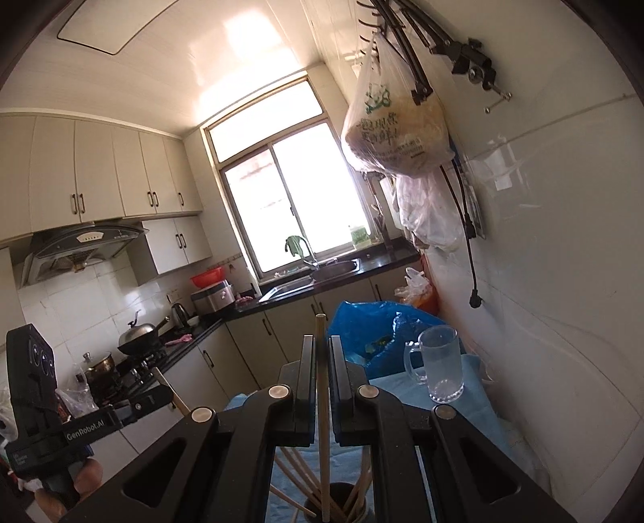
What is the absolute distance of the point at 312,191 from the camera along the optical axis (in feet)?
6.68

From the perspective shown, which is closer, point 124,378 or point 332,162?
point 124,378

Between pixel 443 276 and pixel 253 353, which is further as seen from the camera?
pixel 253 353

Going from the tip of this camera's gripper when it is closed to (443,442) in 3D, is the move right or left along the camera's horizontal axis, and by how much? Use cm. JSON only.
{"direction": "right", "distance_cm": 3.5}

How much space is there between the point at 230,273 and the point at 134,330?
1.17 m

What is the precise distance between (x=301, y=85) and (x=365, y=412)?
2.54 metres

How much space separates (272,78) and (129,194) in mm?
1599

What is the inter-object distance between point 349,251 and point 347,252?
0.079 ft

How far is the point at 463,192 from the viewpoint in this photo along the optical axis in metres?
0.47

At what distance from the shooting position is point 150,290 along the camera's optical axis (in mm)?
1717

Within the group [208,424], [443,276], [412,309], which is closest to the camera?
[208,424]

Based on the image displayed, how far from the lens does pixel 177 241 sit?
1.80 meters

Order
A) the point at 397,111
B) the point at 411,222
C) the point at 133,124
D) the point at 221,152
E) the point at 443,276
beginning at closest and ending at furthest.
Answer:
1. the point at 397,111
2. the point at 411,222
3. the point at 443,276
4. the point at 133,124
5. the point at 221,152

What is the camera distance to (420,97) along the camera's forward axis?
13.91 inches

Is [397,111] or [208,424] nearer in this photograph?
[208,424]

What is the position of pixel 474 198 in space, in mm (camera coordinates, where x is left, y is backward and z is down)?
(-334, -428, -171)

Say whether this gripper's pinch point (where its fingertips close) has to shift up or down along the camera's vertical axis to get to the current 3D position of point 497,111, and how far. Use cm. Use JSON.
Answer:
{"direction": "up", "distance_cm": 28.2}

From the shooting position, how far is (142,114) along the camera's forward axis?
127.9 centimetres

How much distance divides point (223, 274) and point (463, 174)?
84.99 inches

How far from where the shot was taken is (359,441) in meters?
0.07

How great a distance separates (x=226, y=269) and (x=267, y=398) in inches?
91.63

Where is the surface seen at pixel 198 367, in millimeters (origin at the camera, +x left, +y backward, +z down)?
(738, -1339, 548)

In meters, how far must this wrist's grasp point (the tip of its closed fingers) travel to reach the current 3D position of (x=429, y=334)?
0.40

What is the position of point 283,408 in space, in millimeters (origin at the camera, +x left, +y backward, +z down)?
(12, -75, 44)

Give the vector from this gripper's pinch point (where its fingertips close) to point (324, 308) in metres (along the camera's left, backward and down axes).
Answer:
(-0.041, -1.448, 0.156)

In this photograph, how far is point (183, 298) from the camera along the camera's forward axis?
2053mm

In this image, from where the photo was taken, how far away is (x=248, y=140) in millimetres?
2017
